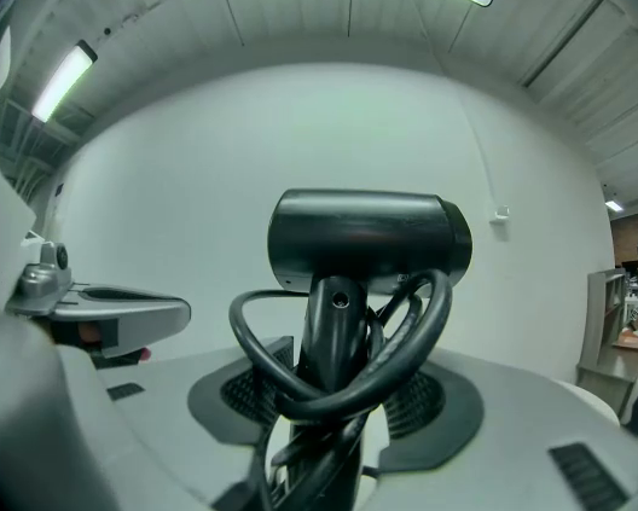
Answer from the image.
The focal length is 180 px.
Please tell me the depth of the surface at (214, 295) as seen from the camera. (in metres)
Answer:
0.600 m
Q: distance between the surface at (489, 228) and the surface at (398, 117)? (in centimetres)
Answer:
61.0 cm
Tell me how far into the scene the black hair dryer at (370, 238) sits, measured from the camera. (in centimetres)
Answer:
9.5 cm
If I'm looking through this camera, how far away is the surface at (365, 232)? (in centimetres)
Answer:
9.5 cm
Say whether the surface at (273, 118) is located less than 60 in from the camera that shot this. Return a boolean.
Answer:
true
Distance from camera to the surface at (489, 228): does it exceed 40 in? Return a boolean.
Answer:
false
